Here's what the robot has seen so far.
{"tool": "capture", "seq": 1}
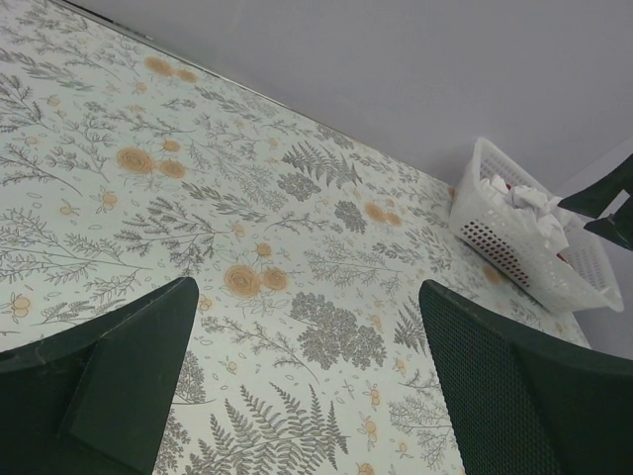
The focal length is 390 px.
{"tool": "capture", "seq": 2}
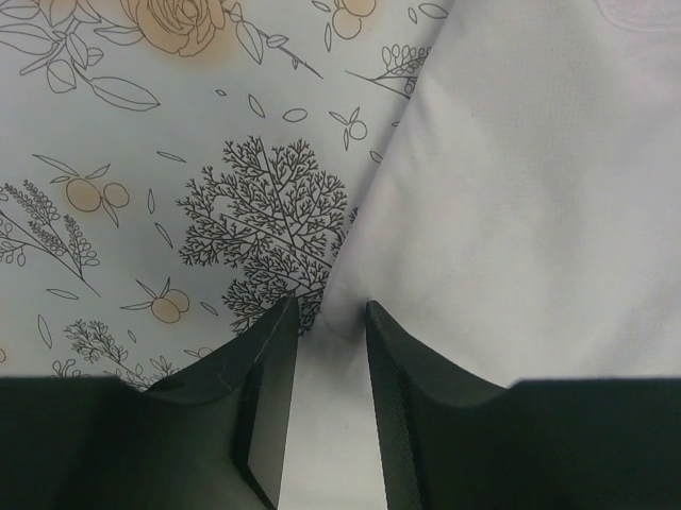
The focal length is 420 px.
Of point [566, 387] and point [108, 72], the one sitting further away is point [108, 72].
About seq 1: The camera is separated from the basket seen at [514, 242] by six hundred fifty-one millimetres.
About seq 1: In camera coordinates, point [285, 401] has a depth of three hundred sixty millimetres.
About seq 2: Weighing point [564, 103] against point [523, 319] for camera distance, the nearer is point [564, 103].
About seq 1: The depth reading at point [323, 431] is three hundred sixty-one millimetres.
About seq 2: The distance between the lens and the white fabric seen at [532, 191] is one hundred thirty-eight millimetres.
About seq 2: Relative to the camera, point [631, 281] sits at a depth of one hundred fifty millimetres.
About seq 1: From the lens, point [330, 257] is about five hundred five millimetres away.
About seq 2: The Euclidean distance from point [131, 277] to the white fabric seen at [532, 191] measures one hundred forty-one millimetres.
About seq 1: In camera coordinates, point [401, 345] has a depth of four hundred seventy-nine millimetres.
